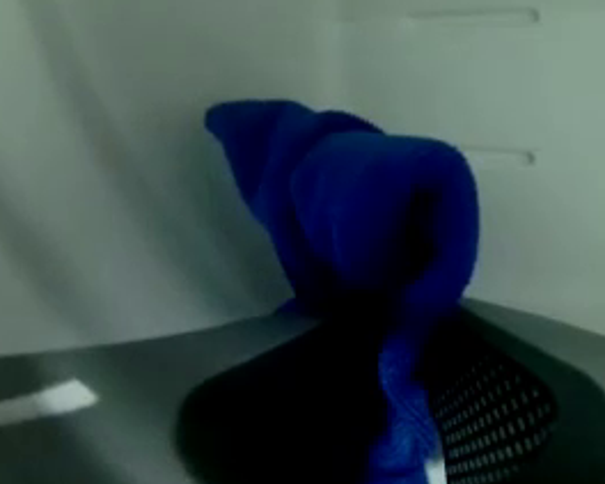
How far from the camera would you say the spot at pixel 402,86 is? 5.4 inches
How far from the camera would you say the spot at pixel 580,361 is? 2.3 inches
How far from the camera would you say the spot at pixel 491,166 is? 5.1 inches
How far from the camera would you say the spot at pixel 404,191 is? 3.3 inches
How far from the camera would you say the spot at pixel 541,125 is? 4.3 inches
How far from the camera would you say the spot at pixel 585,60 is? 3.4 inches
